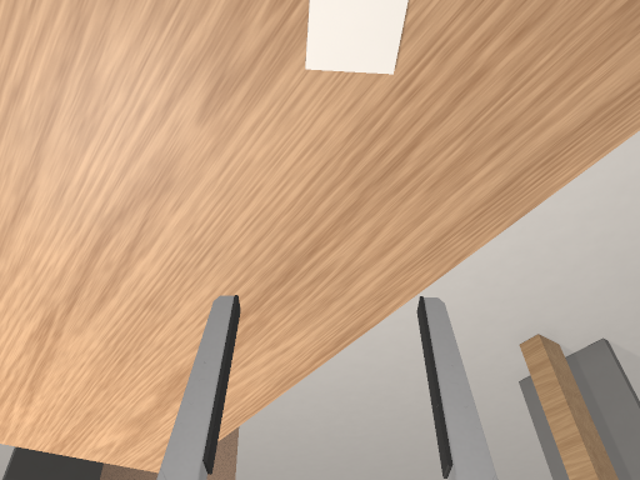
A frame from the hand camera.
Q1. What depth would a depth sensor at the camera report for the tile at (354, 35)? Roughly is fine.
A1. 259 millimeters.

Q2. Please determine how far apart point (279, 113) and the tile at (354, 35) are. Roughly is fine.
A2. That's roughly 63 millimeters.

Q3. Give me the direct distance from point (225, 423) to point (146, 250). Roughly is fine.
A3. Approximately 302 millimeters.

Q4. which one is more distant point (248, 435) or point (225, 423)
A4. Point (248, 435) is farther.

